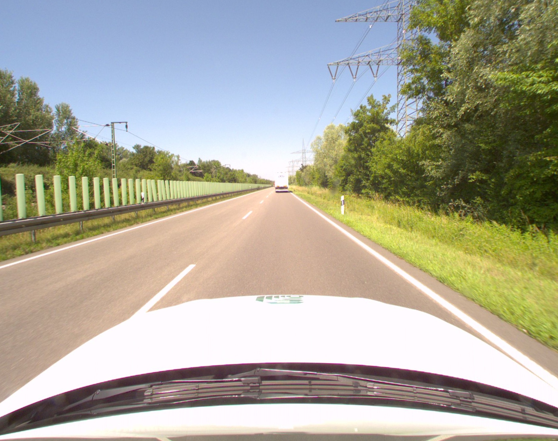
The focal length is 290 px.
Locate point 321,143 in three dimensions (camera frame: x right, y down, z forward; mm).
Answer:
(6405, -11587, 43305)

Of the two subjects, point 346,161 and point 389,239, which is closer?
point 389,239

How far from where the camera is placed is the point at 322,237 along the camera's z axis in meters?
8.57

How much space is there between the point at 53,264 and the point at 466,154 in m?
13.0

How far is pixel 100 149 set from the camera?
209 ft

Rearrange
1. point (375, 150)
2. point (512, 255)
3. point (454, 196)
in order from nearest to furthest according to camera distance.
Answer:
point (512, 255) → point (454, 196) → point (375, 150)

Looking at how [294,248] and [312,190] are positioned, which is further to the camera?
[312,190]

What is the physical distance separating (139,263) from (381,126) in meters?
23.9

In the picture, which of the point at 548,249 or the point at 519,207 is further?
the point at 519,207

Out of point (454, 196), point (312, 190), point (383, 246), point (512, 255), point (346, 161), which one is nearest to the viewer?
point (512, 255)

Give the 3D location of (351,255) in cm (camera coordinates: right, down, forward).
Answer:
(157, 71, 650)

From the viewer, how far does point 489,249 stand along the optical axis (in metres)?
6.47

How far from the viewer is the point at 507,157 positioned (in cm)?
905

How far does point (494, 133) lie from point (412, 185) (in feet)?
21.3

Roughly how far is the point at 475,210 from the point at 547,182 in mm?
2158

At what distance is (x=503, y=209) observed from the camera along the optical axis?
9.86 m

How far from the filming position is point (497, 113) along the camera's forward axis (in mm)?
8937

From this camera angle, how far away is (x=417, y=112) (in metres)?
12.5

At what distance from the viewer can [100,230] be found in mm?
10351

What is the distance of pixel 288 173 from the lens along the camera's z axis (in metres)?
55.2

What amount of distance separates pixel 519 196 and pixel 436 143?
14.0 feet

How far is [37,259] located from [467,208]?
14370mm

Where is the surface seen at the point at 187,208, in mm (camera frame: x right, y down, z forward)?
(-6156, -841, 19770)
